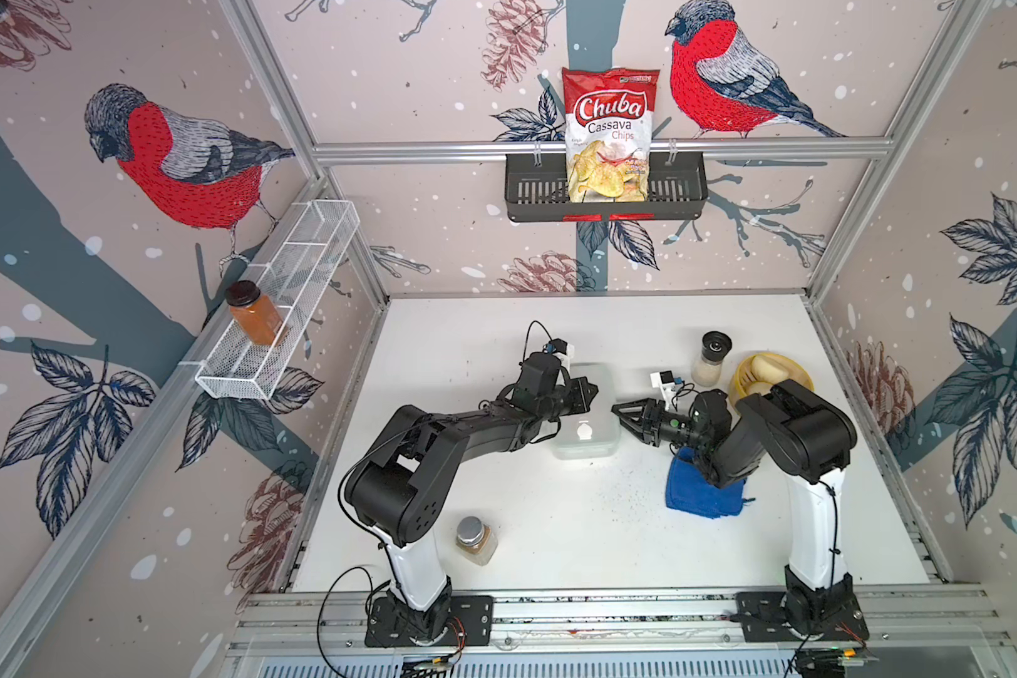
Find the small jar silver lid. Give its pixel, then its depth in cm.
(471, 531), 74.0 cm
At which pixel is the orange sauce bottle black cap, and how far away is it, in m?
(253, 314), 0.673 m
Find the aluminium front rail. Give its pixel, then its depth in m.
(334, 619), 0.761 m
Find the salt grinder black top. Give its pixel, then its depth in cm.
(716, 345), 97.7 cm
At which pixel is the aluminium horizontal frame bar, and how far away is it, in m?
(323, 151), 0.942 m
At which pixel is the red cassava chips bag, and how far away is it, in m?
(608, 113), 0.865 m
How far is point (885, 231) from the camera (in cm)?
99.7
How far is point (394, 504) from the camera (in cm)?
48.1
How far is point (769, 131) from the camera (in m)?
0.961
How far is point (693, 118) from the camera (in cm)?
94.4
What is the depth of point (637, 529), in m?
0.850
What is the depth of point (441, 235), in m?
1.137
